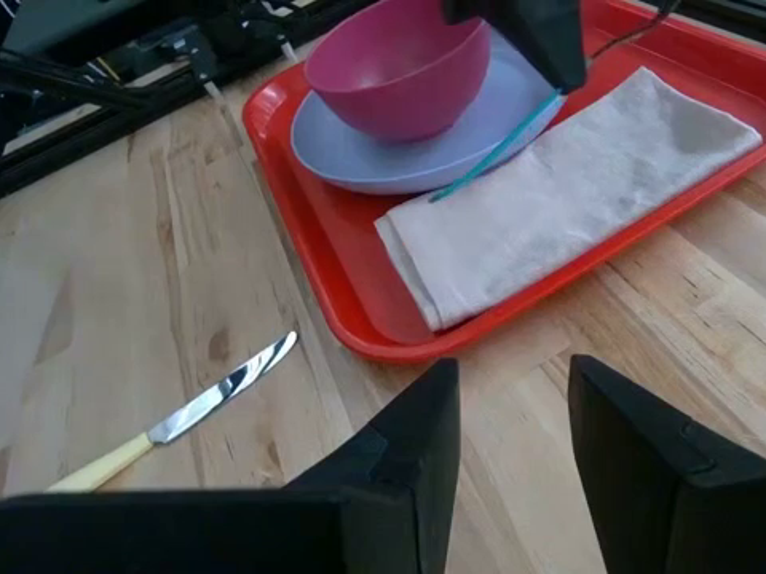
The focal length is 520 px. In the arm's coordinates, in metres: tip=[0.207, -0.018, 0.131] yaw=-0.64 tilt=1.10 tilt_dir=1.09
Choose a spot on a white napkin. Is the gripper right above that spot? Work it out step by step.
White napkin: pixel (476, 244)
Going straight down, the gripper lands at: (595, 554)
Error right in the picture ≈ -0.045 m
Error up in the picture ≈ 0.186 m
Picture right, in the arm's axes = (cos(yaw), sin(yaw)) = (cos(-0.64), sin(-0.64)) = (0.802, -0.597)
Picture up, in the arm's axes = (-sin(yaw), cos(yaw)) = (0.597, 0.802)
Move = error right · picture right + error up · picture up = -0.045 · (0.802, -0.597) + 0.186 · (0.597, 0.802) = (0.075, 0.176) m
Target = tip + move = (0.207, -0.018) + (0.075, 0.176) = (0.282, 0.158) m
Distance to move = √(0.075² + 0.176²) = 0.191 m
Lined up (within 0.02 m)? 0.191 ≥ 0.02, so no
